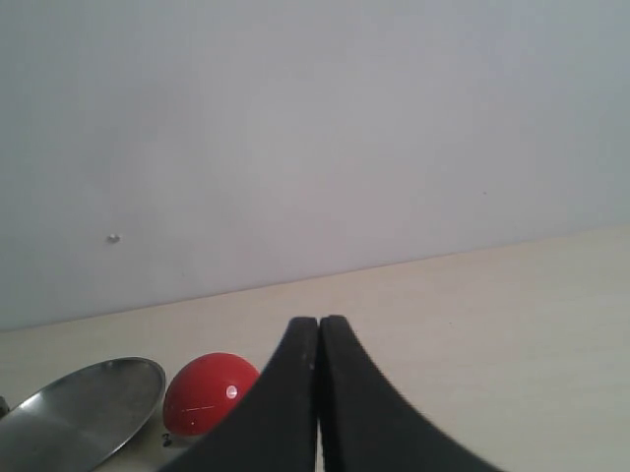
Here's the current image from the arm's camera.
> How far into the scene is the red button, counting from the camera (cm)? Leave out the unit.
41.4
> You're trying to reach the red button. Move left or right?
left
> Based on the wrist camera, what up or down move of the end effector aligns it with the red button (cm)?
down 20.2
